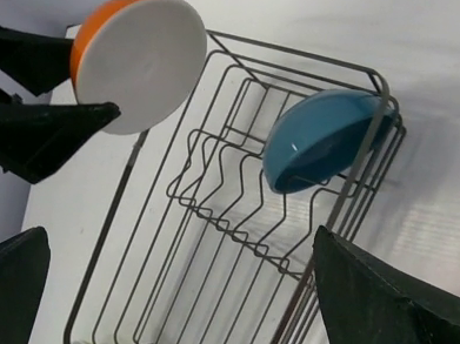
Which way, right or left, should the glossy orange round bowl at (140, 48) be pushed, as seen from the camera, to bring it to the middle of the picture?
Right.
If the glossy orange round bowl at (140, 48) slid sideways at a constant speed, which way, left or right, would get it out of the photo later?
Right.
